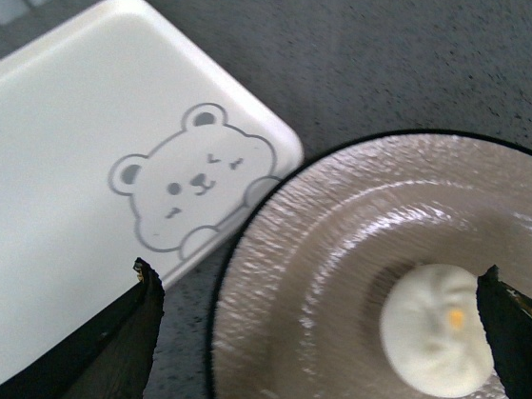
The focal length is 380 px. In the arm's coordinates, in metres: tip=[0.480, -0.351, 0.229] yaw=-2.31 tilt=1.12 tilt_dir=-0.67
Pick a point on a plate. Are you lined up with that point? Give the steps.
Plate: pixel (388, 205)
Where the gripper would land if lowered straight down: (323, 365)
Offset right in the image ≈ 0.040 m
Offset up in the image ≈ 0.080 m
Image right, in the arm's axes = (cos(yaw), sin(yaw)) = (cos(-2.31), sin(-2.31)) = (-0.674, -0.739)
Image up, in the arm's axes = (-sin(yaw), cos(yaw)) = (0.739, -0.674)
Move = offset right × image right + offset up × image up = 0.040 × (-0.674, -0.739) + 0.080 × (0.739, -0.674) = (0.032, -0.083) m
Goal = tip + move = (0.480, -0.351) + (0.032, -0.083) = (0.512, -0.434) m
Length of the move = √(0.032² + (-0.083)²) = 0.089 m
Lined up (within 0.02 m)? 0.089 ≥ 0.02, so no
